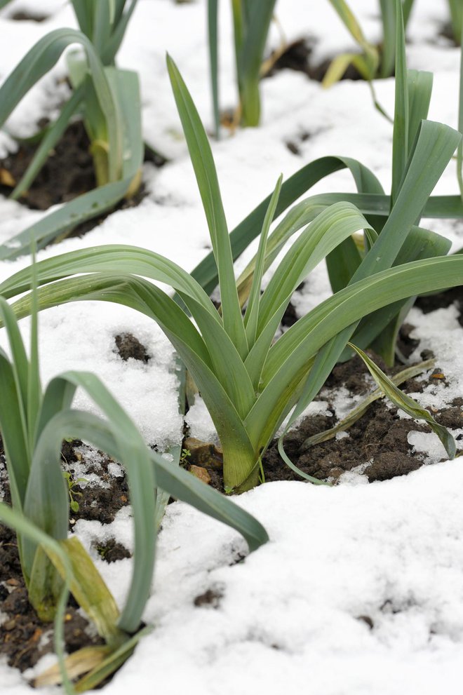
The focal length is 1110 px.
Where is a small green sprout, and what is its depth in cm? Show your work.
Pixel: (72, 490)
Opposite edges: (67, 470), (76, 513)
Span in pixels = √((76 - 67)² + (513 - 470)²) = 44 px
Physical span ≈ 4.3 cm
Distance from the camera = focal length × physical span / span in pixels = 1110 × 4.3 / 44 = 108.5 cm
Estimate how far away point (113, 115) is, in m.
1.473
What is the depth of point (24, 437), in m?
0.949
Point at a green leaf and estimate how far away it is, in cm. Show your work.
Pixel: (211, 207)
Opposite edges: (169, 57), (243, 354)
Span in pixels = √((243 - 169)² + (354 - 57)²) = 306 px
Physical span ≈ 28.9 cm
Distance from the camera = focal length × physical span / span in pixels = 1110 × 28.9 / 306 = 104.8 cm
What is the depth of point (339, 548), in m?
0.985
